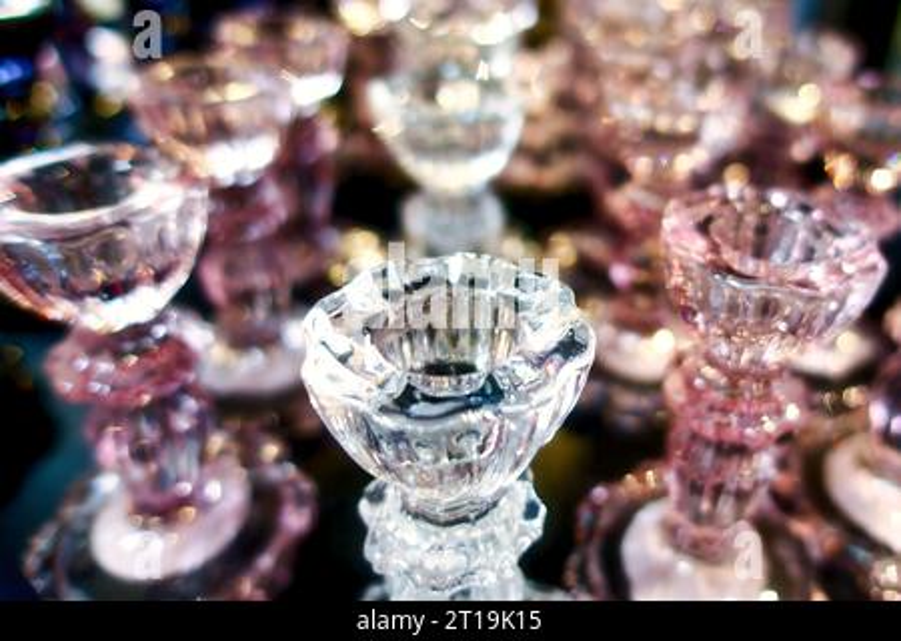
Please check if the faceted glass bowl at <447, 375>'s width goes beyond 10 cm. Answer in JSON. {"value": false}
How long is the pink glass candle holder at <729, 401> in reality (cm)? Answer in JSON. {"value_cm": 8.4}
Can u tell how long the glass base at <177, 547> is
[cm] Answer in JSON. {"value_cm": 6.2}
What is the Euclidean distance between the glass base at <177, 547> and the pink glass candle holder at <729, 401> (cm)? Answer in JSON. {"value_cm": 12.2}
